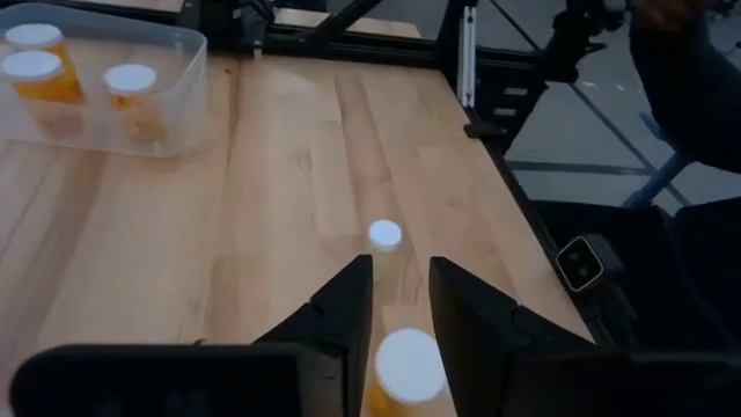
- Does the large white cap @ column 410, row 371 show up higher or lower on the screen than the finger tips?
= lower
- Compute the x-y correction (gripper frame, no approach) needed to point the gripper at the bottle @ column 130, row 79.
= left by 0.251 m, up by 0.054 m
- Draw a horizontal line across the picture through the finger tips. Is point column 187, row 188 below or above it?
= above
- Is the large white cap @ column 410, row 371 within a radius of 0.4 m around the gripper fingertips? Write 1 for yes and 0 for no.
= 1
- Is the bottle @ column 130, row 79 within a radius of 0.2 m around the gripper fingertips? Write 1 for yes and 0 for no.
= 0
